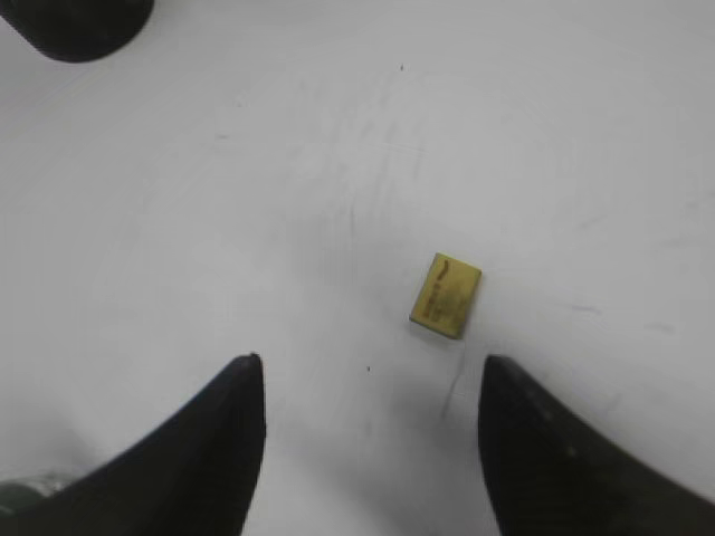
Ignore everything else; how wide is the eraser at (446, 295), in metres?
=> ~0.022 metres
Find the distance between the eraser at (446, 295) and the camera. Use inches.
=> ~9.1 inches
